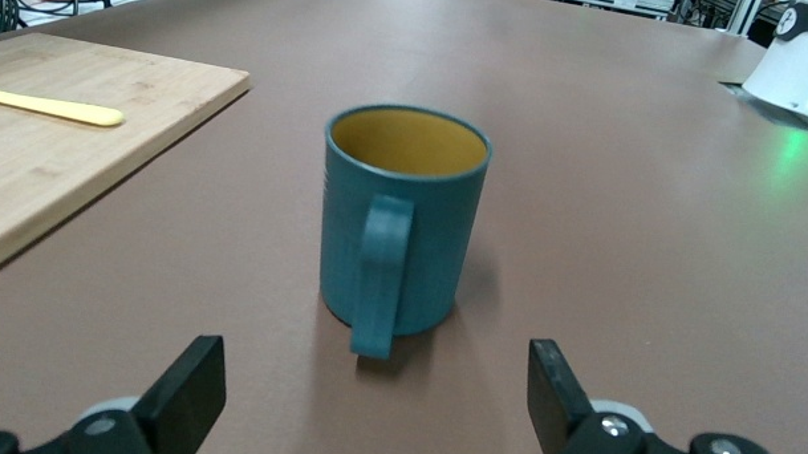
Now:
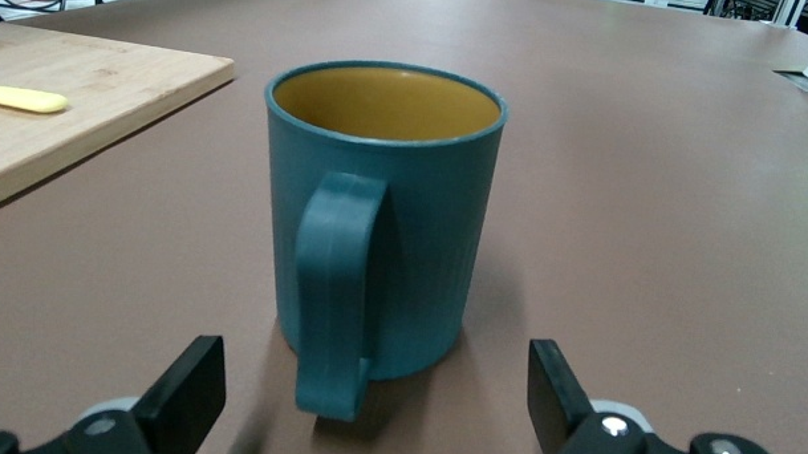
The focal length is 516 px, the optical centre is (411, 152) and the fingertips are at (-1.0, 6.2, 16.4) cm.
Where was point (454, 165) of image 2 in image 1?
[458, 191]
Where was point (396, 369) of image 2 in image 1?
[410, 328]
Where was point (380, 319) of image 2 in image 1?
[402, 295]
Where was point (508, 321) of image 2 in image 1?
[489, 296]
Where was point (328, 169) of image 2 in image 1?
[375, 193]
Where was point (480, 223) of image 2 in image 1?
[471, 227]
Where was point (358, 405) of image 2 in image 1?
[390, 350]
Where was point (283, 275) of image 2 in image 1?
[333, 262]
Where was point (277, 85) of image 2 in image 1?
[333, 127]
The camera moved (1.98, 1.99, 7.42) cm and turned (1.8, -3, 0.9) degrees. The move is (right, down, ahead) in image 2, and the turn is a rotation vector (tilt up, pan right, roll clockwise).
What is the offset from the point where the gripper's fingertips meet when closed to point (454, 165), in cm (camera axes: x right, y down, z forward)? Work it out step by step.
In image 1: (458, 191)
Lens distortion: small
Corrected for the turn = (458, 191) rotated by (-1.8, 3, -0.9) degrees = (486, 207)
Parallax in y = 207 − 165 = 42 px
Pixels from centre = 207 − 152 = 55 px
Depth = (focal length × move down − pixels from centre × move ahead) ÷ parallax = (516 × 1.99 − 55 × 7.42) ÷ 42 = (1026.84 − 408.1) ÷ 42 = 618.74 ÷ 42 = 14.7 cm
Right of the camera = (x − centre x) × depth ÷ focal length = (454 − 411) × 14.7 ÷ 516 = 1.2 cm
Down from the camera = (y − centre y) × depth ÷ focal length = (165 − 152) × 14.7 ÷ 516 = 0.4 cm
From the fingertips = (right, down, depth) − fingertips = (1.2, 0.4, 14.7) − (-1.0, 6.2, 16.4) = (2.2, -5.8, -1.7) cm
Between the fingers? no
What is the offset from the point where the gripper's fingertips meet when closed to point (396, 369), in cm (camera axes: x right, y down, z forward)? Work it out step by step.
In image 1: (410, 328)
Lens distortion: small
Corrected for the turn = (410, 328) rotated by (-1.8, 3, -0.9) degrees = (440, 346)
Parallax in x = 440 − 396 = 44 px
Pixels from centre = 440 − 411 = 29 px
Depth = (focal length × move right − pixels from centre × move ahead) ÷ parallax = (516 × 1.98 − 29 × 7.42) ÷ 44 = (1021.68 − 215.18) ÷ 44 = 806.5 ÷ 44 = 18.3 cm
Right of the camera = (x − centre x) × depth ÷ focal length = (396 − 411) × 18.3 ÷ 516 = -0.5 cm
Down from the camera = (y − centre y) × depth ÷ focal length = (369 − 152) × 18.3 ÷ 516 = 7.7 cm
From the fingertips = (right, down, depth) − fingertips = (-0.5, 7.7, 18.3) − (-1.0, 6.2, 16.4) = (0.5, 1.5, 1.9) cm
Between the fingers? no
